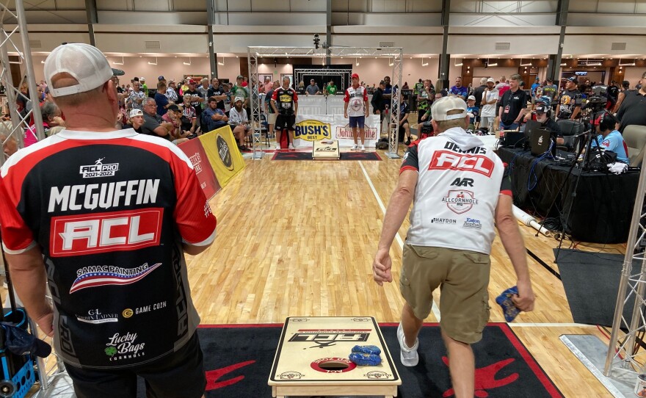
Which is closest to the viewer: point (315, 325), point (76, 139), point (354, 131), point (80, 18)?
point (76, 139)

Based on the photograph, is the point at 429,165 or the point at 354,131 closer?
the point at 429,165

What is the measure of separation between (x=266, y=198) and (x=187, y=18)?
60.2ft

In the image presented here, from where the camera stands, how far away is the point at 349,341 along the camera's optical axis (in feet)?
9.26

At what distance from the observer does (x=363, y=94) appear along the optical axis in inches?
484

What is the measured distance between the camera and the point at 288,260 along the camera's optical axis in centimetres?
498

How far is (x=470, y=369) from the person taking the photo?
229 cm

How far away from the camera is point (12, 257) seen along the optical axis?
1.40m

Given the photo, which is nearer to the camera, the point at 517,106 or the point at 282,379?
the point at 282,379

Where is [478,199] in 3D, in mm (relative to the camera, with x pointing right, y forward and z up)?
(835, 2266, -2)

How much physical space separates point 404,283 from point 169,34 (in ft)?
75.8

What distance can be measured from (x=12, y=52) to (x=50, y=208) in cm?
2512

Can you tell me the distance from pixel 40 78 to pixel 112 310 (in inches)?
1095

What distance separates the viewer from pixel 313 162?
11.1 metres

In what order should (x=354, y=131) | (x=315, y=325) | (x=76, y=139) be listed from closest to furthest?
(x=76, y=139), (x=315, y=325), (x=354, y=131)

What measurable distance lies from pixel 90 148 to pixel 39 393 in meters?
2.36

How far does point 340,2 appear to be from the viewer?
71.6ft

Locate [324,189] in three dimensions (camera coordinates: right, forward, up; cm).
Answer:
(2, 827, 18)

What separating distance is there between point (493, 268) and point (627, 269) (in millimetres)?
2067

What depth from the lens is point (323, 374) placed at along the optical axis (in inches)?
94.6

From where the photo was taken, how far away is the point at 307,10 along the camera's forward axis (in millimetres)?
21859

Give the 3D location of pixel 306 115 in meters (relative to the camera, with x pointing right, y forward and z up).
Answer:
(-0.52, 13.18, 2.61)

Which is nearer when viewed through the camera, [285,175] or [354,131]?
[285,175]
